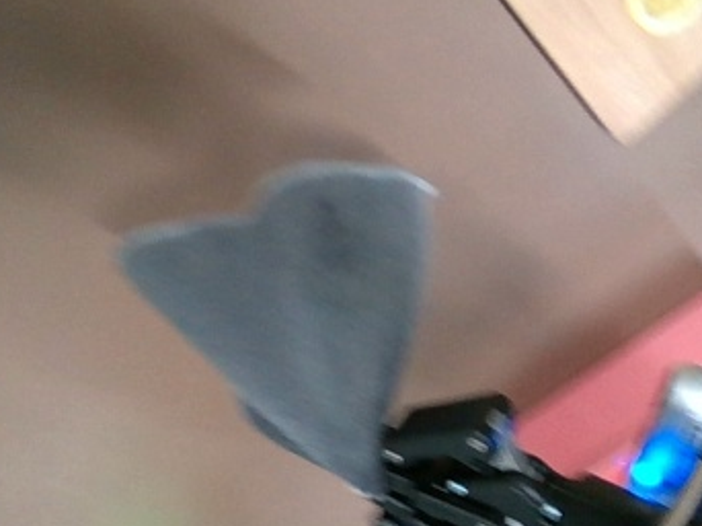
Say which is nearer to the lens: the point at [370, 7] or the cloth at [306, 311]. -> The cloth at [306, 311]
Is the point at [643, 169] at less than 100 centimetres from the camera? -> Yes
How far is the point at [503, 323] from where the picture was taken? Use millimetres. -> Approx. 721 millimetres
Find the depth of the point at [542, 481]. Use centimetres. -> Approx. 39.5 centimetres
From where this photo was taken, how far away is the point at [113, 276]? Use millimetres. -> Approx. 556 millimetres
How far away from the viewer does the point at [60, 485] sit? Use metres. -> Approx. 0.679 metres
